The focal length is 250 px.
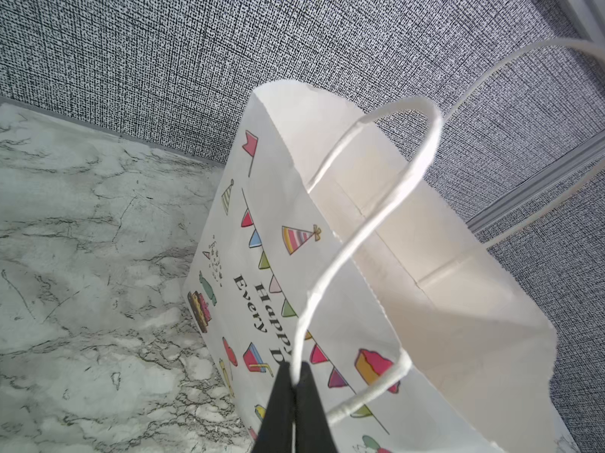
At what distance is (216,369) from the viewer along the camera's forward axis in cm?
28.7

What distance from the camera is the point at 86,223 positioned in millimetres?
300

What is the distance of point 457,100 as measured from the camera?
1.680 feet

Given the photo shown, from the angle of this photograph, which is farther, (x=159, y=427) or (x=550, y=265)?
(x=550, y=265)

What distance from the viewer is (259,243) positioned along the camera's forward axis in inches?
5.75

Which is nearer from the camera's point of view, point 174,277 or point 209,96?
point 174,277

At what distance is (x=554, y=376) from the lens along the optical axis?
0.665 meters

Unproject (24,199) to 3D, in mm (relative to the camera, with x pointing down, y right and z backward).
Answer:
(-30, -326, -279)

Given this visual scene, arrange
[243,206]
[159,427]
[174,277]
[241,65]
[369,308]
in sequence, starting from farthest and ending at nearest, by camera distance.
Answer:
[241,65], [174,277], [159,427], [243,206], [369,308]

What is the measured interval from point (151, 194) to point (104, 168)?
0.229ft

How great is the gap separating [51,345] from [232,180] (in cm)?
24.3

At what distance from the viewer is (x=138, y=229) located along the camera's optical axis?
33.0 centimetres

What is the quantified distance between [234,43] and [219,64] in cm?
3.7

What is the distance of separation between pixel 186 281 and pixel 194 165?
0.754 ft

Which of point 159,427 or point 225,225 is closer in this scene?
point 225,225

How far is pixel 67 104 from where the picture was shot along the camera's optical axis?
0.376m

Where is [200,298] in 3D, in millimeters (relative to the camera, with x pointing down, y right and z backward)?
(73, -110, -265)

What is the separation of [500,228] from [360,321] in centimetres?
92.8

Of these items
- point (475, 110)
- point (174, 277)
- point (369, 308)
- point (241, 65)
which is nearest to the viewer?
point (369, 308)

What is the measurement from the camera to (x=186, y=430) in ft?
0.804

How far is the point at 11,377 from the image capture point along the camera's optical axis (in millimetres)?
203

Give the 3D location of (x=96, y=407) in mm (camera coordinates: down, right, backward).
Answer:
(156, -191, -220)

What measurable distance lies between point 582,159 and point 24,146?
1.122m
